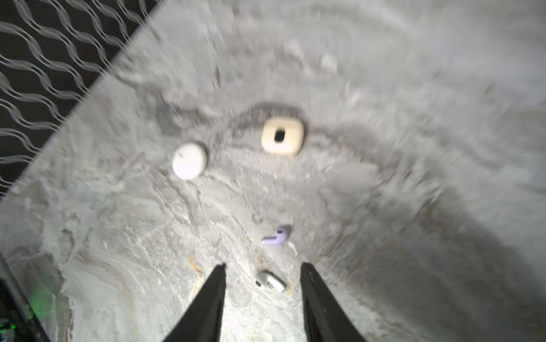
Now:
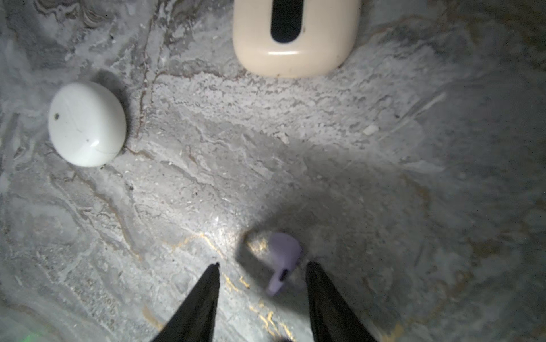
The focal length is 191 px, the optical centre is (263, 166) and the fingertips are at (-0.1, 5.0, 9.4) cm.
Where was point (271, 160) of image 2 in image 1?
[269, 184]
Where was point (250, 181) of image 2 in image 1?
[259, 192]
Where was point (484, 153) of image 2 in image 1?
[344, 187]
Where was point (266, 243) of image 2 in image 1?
[262, 220]
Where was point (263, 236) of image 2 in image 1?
[261, 217]
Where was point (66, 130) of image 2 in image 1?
[183, 161]
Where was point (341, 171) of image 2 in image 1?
[296, 190]
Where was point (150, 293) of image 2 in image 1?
[196, 248]
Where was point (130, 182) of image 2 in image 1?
[199, 189]
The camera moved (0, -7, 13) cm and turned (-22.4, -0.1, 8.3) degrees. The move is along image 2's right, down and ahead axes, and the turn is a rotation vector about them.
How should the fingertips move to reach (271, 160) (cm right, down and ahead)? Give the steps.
In image 1: (269, 184)
Lens distortion: small
With the camera's turn undone = (269, 184) rotated by (22.4, 0.1, -8.3) degrees = (267, 107)
Disparity in y = 107 − 160 = -53 px
Pixels from centre = 107 − 166 = -59 px
Depth = (focal length × move down − pixels from centre × move ahead) / disparity = (191 × (-7) − (-59) × 13) / (-53) = (-1337 − (-767)) / (-53) = -570 / (-53) = 10.8 cm
Right of the camera = (x − centre x) × depth / focal length = (271 − 263) × 10.8 / 191 = 0.5 cm
Down from the camera = (y − centre y) × depth / focal length = (160 − 166) × 10.8 / 191 = -0.3 cm
Offset = (right, down, depth) − fingertips = (0.5, -0.3, 10.8) − (-0.1, 5.0, 9.4) = (0.6, -5.3, 1.4) cm
If I closed now, would that point be between the fingertips? no
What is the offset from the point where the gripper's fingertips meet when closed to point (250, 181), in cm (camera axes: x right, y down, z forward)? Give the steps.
In image 1: (259, 192)
Lens distortion: small
With the camera's turn undone = (259, 192) rotated by (22.4, 0.1, -8.3) degrees = (258, 117)
Disparity in y = 117 − 181 = -64 px
Pixels from centre = 117 − 166 = -49 px
Depth = (focal length × move down − pixels from centre × move ahead) / disparity = (191 × (-7) − (-49) × 13) / (-64) = (-1337 − (-637)) / (-64) = -700 / (-64) = 10.9 cm
Right of the camera = (x − centre x) × depth / focal length = (250 − 263) × 10.9 / 191 = -0.7 cm
Down from the camera = (y − centre y) × depth / focal length = (181 − 166) × 10.9 / 191 = 0.9 cm
Offset = (right, down, depth) − fingertips = (-0.7, 0.9, 10.9) − (-0.1, 5.0, 9.4) = (-0.6, -4.1, 1.5) cm
If I closed now, would that point be between the fingertips? no
